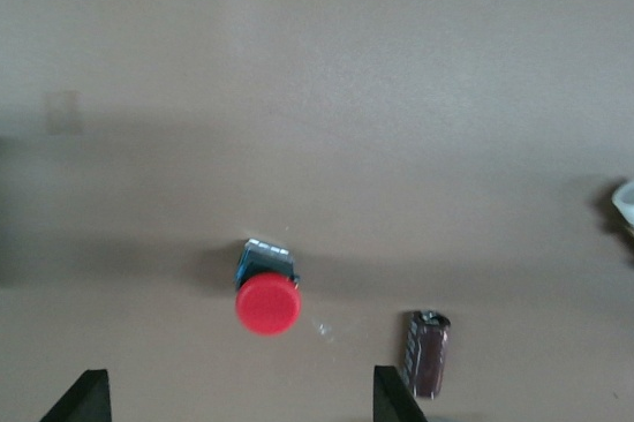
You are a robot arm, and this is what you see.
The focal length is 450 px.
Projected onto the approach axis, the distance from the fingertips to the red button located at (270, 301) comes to 9.4 centimetres.
